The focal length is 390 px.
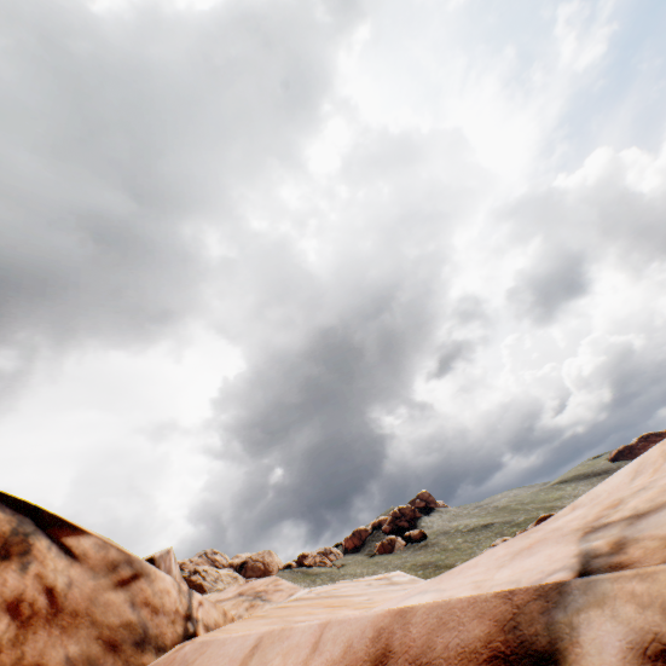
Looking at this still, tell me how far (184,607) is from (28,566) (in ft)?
10.2

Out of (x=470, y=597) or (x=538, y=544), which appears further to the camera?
(x=538, y=544)

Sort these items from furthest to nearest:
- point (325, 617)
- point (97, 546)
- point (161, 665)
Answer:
point (97, 546) → point (325, 617) → point (161, 665)

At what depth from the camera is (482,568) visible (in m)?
3.84

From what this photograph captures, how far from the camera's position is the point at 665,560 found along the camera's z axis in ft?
7.14

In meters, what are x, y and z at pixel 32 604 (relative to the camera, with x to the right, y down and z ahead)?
(-4.17, 3.79, 5.24)

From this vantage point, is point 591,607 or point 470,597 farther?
point 470,597

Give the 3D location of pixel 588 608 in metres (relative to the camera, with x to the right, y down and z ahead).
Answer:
(1.31, 1.42, 1.92)

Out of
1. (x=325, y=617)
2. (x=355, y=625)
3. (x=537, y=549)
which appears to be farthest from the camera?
(x=325, y=617)

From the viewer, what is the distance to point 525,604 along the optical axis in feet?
7.07

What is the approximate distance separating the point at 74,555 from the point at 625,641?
7.60 m

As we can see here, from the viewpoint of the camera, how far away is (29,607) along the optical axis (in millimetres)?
5197

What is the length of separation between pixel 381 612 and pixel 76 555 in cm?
601

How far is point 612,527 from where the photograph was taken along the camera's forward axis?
3235mm

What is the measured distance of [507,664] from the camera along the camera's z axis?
188 centimetres

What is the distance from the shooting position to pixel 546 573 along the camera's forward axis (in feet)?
9.36

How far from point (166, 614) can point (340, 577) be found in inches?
3294

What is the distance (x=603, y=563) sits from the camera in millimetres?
2537

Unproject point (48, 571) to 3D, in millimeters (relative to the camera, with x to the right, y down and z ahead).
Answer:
(-4306, 3638, 5757)

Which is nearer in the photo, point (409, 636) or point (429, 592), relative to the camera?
point (409, 636)

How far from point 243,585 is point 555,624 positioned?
28.0m

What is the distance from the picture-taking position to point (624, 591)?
74.5 inches

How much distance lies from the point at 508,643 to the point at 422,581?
7.49m
